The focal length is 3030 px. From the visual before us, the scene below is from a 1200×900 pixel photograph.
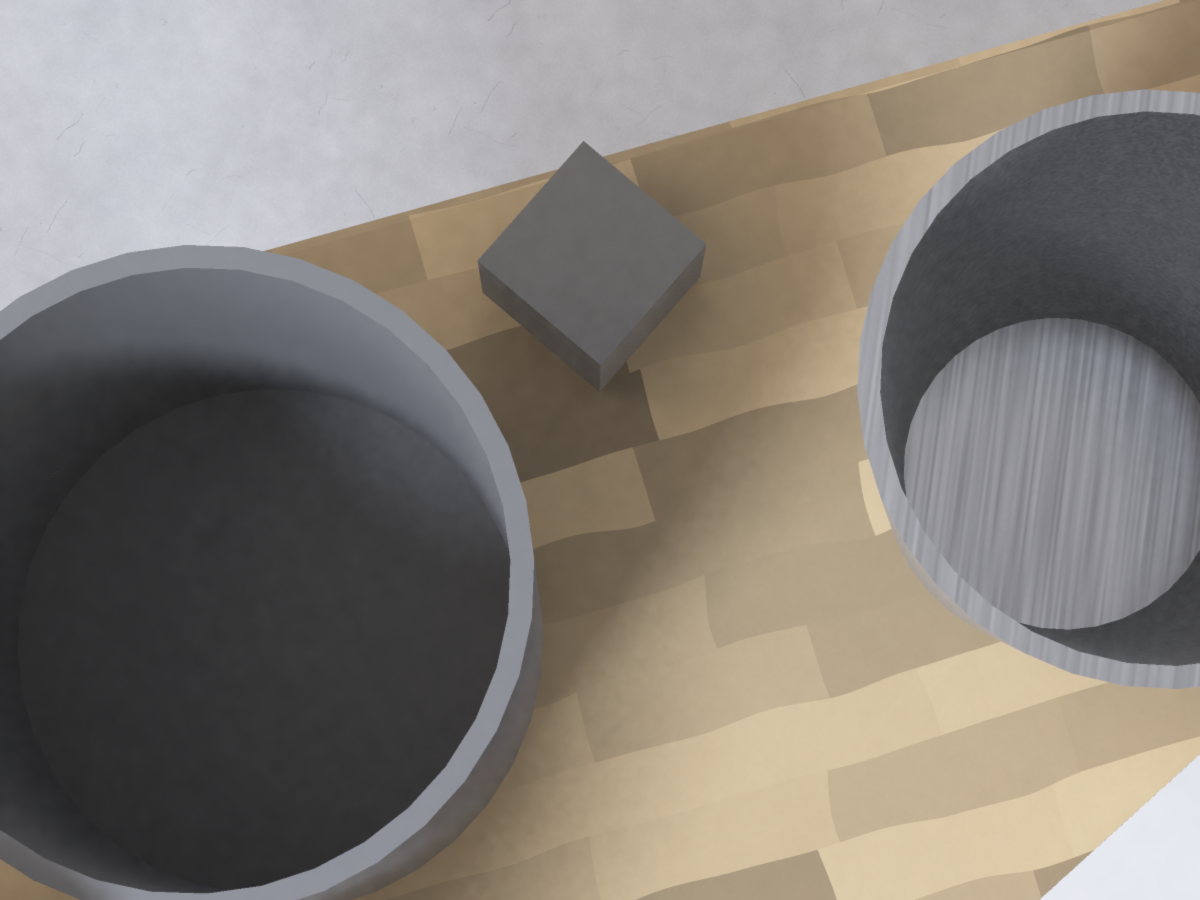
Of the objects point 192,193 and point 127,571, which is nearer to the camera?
point 127,571

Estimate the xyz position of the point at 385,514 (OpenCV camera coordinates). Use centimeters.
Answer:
(-3.4, 1.0, 47.9)

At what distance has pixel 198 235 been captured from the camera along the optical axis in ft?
3.93

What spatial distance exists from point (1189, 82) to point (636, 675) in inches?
5.21

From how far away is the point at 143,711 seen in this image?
47.4cm

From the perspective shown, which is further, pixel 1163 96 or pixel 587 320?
pixel 587 320

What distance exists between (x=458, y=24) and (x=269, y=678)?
30.07 inches

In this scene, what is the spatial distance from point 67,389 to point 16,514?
0.03 m

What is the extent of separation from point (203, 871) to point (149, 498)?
0.06m

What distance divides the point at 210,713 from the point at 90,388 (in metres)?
0.06

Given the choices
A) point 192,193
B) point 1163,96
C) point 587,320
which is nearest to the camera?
point 1163,96

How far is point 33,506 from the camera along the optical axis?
0.46m

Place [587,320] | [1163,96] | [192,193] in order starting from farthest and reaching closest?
[192,193], [587,320], [1163,96]

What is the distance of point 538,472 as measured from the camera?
0.48 m

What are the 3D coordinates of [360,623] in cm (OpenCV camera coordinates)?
(-3.8, 2.7, 47.6)

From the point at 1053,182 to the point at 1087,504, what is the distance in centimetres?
7.4

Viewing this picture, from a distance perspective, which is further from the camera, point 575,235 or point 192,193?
point 192,193

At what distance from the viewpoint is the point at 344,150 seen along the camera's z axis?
47.36 inches

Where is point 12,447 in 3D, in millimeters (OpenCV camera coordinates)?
(-84, 0, 431)

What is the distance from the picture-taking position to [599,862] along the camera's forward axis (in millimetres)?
475

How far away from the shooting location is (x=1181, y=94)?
0.40m

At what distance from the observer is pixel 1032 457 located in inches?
18.94

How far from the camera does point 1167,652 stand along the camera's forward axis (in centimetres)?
41.5
